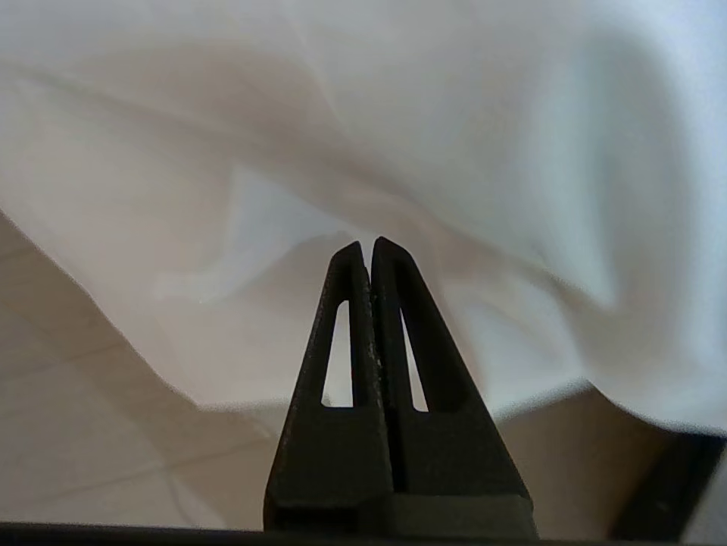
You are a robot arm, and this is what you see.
- How far away from the viewer does point <647, 435> sit? Roughly is fine. Tell me briefly.
- 72 centimeters.
- Given 40 centimeters, is point <57, 422> nearer the camera than that?
- No.
- Work out how far point <133, 489> is from point <40, 288>. Roughly is fine. Tell me briefly.
- 33 centimeters
- What depth does the camera see point <133, 489> at? Roughly is fine. Tell me briefly.
- 68 centimeters or so.
